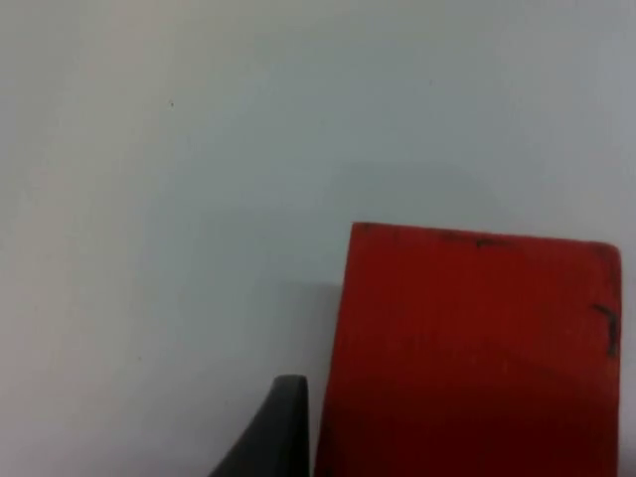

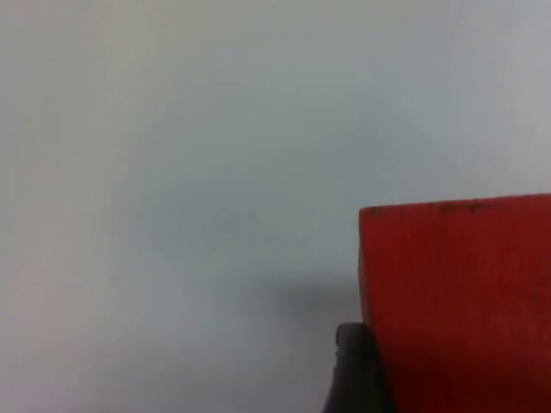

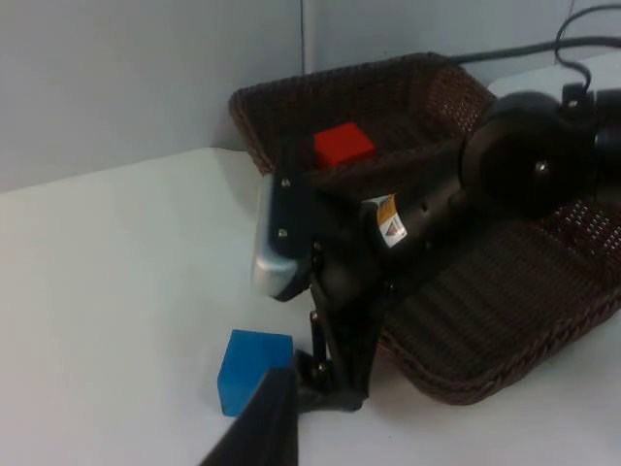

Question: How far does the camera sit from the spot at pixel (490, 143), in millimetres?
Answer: 301mm

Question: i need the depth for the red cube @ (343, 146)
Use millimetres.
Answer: 630mm

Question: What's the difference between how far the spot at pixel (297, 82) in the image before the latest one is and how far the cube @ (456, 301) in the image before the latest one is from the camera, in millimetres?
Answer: 136mm

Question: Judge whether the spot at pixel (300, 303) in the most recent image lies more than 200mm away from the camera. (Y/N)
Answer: Y

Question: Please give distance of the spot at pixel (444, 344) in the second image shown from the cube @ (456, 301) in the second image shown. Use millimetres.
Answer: 8mm

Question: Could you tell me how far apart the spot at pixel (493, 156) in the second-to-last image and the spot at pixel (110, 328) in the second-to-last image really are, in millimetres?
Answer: 168mm

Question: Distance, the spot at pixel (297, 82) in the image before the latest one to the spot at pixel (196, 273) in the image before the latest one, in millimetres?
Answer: 95mm

